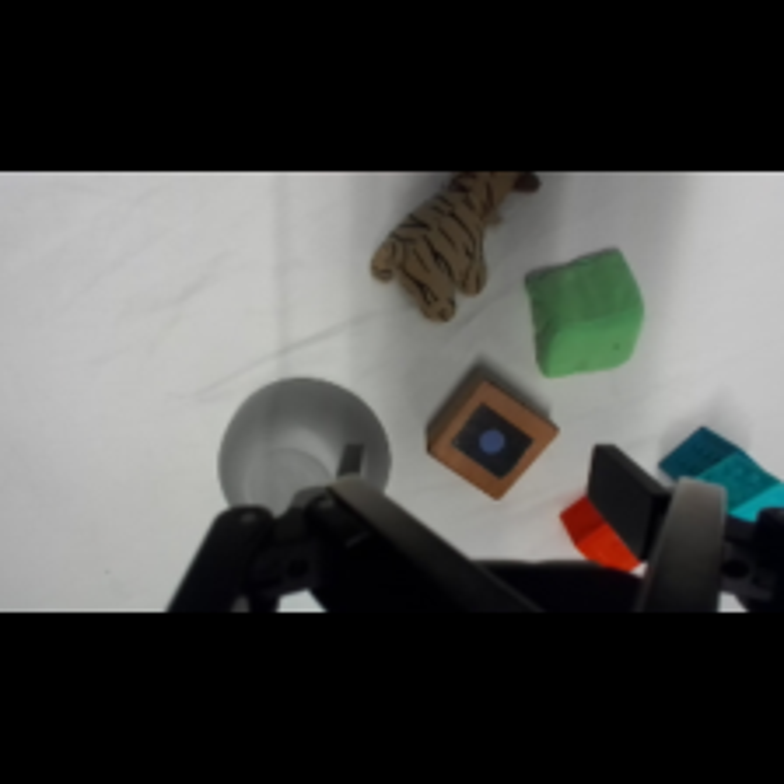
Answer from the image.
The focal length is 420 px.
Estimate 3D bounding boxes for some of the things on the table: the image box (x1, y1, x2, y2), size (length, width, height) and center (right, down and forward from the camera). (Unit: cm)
tiger plush toy: [371, 172, 539, 322], [14.1, 8.2, 7.6], [5.8, -12.7, 34.6] cm
green block: [525, 252, 644, 378], [9.8, 8.3, 4.8], [16.6, -6.6, 37.0] cm
teal block: [662, 427, 742, 480], [5.6, 1.3, 4.4], [28.7, 6.1, 40.0] cm

